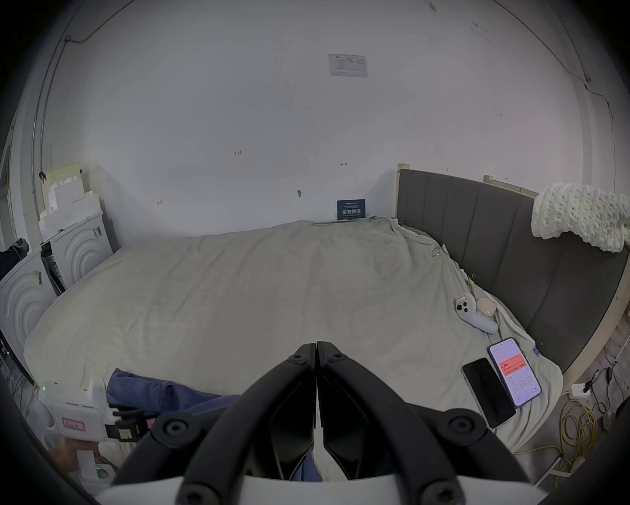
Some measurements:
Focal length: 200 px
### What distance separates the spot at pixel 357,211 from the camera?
122 centimeters or so.

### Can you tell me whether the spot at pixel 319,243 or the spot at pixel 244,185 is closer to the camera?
Pretty sure it's the spot at pixel 319,243.

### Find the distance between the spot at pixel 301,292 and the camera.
The depth is 56 centimeters.

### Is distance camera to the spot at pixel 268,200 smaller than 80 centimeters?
no

